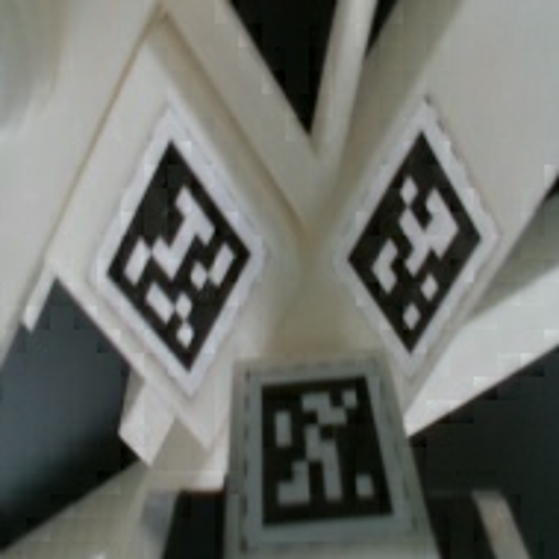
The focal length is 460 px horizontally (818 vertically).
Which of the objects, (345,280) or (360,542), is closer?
(360,542)

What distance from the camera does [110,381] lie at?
20.7 centimetres

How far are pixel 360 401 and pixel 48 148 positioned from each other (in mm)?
64

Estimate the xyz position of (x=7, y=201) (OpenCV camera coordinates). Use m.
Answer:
(-0.052, -0.008, 0.091)

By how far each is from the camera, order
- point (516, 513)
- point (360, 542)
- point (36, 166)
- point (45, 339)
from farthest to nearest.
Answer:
point (516, 513)
point (45, 339)
point (36, 166)
point (360, 542)

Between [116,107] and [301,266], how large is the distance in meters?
0.042

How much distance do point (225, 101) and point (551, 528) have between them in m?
0.232

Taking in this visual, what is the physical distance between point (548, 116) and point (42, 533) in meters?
0.217

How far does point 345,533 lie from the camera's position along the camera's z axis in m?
0.064

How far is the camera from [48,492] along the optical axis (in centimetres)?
21.9

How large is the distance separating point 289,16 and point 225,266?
0.302 feet

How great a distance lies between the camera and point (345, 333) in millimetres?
106

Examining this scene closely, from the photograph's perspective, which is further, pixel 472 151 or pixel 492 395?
pixel 492 395

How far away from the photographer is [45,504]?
22.0 centimetres

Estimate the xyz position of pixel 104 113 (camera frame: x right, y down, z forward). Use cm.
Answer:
(-3.3, -1.8, 9.0)

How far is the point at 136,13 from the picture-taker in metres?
0.086

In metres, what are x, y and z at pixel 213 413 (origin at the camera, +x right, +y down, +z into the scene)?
(-0.015, 0.017, 0.108)

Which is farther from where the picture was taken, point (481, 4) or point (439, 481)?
point (439, 481)

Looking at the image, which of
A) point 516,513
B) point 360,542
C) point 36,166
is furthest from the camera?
point 516,513

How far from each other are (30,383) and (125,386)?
40mm

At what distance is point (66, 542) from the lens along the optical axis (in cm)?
20.1

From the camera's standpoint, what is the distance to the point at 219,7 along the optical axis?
0.316 feet

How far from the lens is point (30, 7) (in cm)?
7.9
